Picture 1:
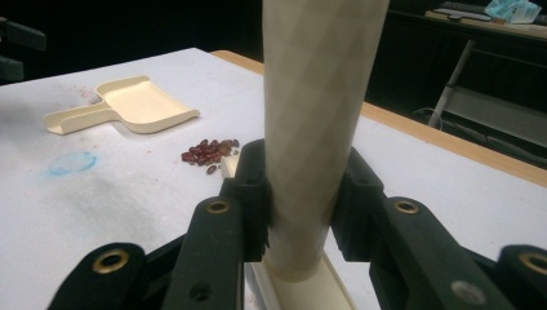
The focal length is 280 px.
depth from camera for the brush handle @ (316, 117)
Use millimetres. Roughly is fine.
approx. 65 mm
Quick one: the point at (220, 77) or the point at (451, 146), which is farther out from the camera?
the point at (220, 77)
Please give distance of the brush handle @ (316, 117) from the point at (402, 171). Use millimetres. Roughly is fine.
approx. 348 mm
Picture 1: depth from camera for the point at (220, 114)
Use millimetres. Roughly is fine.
approx. 461 mm
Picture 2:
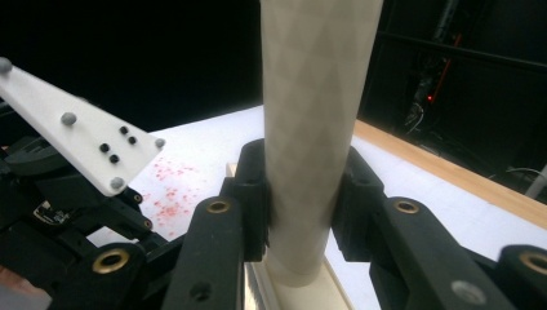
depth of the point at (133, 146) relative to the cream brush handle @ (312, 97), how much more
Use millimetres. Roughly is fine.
approx. 100 mm
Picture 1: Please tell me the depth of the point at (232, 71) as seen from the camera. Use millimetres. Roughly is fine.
approx. 613 mm
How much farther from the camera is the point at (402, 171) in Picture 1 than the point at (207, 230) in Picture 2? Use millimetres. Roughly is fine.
308 mm
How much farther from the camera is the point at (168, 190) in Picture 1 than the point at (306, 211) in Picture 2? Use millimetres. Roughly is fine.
230 mm
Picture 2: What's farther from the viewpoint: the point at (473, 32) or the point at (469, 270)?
the point at (473, 32)
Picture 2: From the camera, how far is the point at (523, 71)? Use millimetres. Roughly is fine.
approx. 872 mm
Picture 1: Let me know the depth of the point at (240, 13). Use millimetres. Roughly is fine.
approx. 1388 mm
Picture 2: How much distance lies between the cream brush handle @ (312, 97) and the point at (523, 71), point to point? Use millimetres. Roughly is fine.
approx. 1147 mm
